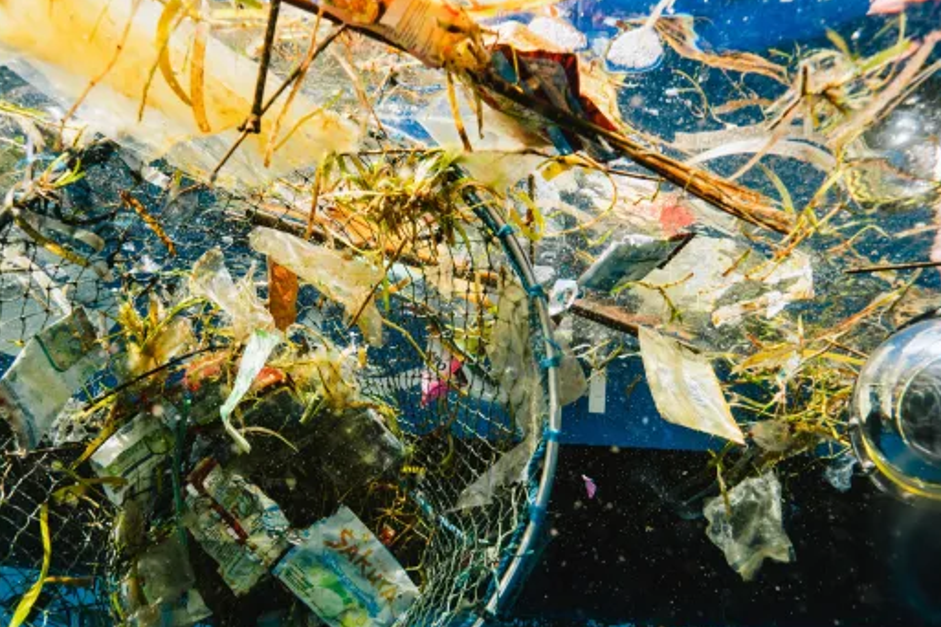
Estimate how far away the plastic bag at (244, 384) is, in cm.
50.0
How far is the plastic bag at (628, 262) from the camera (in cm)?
53.7
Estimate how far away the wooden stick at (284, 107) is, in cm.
41.4
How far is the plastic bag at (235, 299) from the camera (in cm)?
57.6
